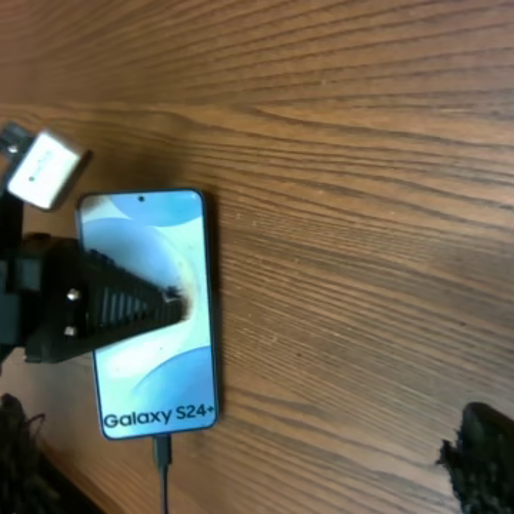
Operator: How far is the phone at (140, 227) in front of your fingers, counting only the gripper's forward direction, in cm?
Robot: about 18.6cm
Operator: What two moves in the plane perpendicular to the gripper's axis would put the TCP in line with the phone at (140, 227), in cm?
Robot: 6.8cm to the left, 2.9cm down
